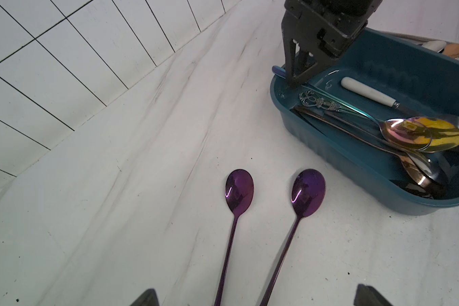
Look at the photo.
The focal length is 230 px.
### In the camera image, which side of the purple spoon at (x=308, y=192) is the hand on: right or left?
left

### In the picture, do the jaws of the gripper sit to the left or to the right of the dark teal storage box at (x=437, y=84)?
left

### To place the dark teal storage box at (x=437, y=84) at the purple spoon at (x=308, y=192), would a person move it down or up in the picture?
down

